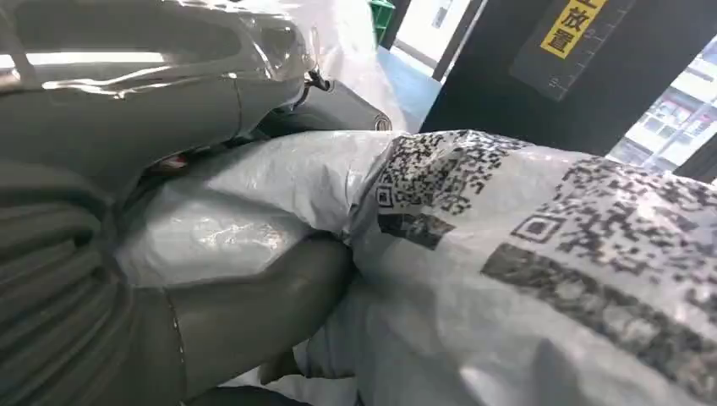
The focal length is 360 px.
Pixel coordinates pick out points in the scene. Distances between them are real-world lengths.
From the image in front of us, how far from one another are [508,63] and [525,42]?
19 mm

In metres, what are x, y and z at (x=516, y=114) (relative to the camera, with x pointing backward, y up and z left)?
(-0.304, 0.076, -0.127)

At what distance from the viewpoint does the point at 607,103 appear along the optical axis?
0.853ft

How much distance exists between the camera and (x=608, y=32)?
0.248m

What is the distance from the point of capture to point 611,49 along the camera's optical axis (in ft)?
0.817

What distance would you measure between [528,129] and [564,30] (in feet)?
0.251

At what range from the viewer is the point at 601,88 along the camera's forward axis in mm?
259

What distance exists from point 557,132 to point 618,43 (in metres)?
0.070

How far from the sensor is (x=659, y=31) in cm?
23.1

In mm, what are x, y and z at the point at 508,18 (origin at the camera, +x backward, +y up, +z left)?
(-285, 148, -114)

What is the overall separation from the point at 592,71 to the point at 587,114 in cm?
3.1

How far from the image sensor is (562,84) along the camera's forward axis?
27.5cm

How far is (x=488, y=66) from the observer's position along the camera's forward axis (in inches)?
12.10

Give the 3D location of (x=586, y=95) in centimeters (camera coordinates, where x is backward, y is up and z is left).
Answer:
(-26.7, 8.2, -16.5)

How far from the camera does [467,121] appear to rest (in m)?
0.336

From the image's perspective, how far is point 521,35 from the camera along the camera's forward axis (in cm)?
28.2
